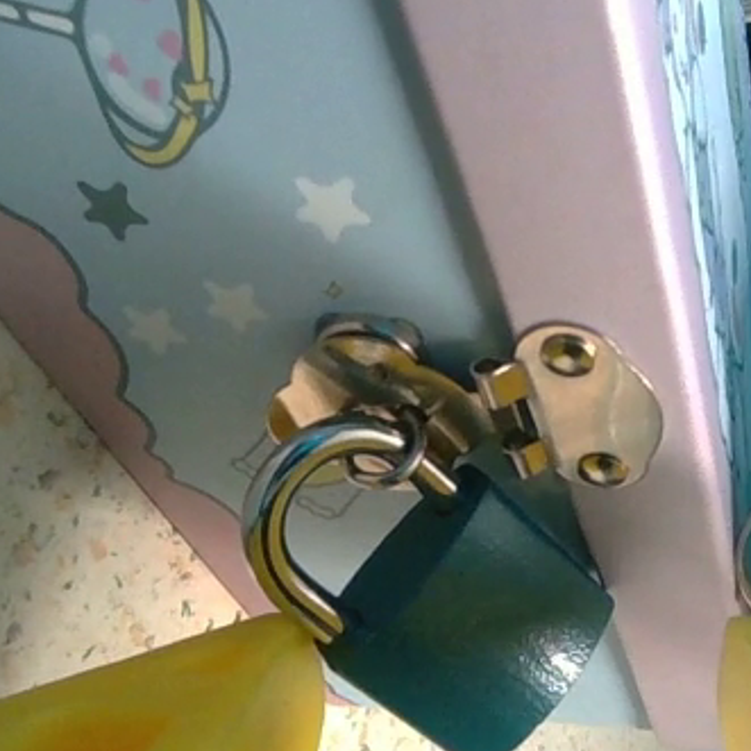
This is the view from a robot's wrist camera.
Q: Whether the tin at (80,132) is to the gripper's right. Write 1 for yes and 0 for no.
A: 0
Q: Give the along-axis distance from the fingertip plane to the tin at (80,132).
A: 8mm
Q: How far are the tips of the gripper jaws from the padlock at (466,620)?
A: 9mm
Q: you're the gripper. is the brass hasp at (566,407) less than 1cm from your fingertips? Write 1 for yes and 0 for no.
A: 0
